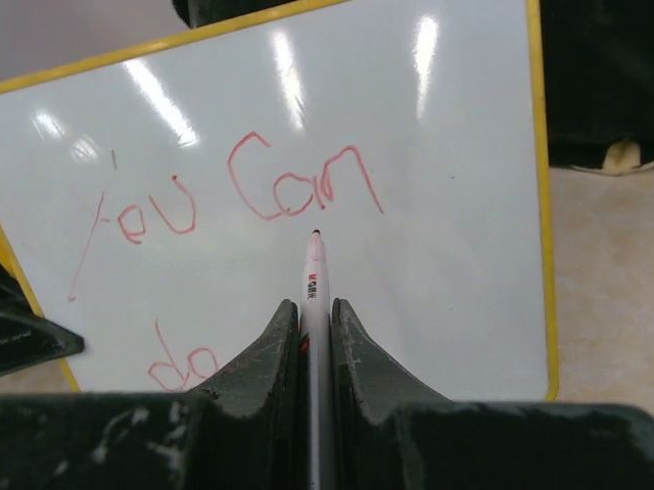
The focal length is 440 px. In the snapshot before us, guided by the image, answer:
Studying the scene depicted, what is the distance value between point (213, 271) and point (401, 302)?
0.125 metres

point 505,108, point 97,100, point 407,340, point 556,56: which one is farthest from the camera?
point 556,56

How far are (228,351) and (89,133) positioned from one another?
0.168 metres

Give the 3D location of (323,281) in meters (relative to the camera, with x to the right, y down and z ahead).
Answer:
(-0.001, 0.014, 0.167)

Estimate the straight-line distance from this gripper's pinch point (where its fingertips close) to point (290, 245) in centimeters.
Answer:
13.4

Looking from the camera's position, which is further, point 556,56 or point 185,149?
point 556,56

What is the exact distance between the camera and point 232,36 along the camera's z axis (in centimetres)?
23.8

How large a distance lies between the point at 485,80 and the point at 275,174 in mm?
127

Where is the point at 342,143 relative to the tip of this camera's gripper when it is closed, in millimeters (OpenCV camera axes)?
(11, -79, 103)

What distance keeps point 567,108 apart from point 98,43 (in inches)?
25.49

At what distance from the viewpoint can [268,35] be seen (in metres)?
0.236

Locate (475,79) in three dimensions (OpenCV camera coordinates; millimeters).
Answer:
(79, -88, 232)

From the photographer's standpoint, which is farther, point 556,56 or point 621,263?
point 621,263

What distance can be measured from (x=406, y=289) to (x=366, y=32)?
15.2 cm

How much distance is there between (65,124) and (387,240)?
208mm

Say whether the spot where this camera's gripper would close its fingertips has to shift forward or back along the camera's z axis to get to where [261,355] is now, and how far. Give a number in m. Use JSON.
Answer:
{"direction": "back", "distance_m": 0.054}

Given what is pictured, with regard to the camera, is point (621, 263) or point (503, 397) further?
point (621, 263)

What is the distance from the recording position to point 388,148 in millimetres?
251

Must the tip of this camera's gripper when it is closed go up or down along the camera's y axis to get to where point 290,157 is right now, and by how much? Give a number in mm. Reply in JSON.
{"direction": "up", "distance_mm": 72}

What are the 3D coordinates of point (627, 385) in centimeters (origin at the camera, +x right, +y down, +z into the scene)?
(22.3, 10.4, 32.0)

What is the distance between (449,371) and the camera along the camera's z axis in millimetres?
300

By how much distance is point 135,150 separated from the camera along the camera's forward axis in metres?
0.268

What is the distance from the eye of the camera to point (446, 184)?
25.5cm

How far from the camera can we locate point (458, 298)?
28.1cm

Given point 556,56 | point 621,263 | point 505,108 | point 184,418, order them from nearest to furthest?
point 184,418
point 505,108
point 556,56
point 621,263

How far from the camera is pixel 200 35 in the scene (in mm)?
240

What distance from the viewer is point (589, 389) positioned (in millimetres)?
325
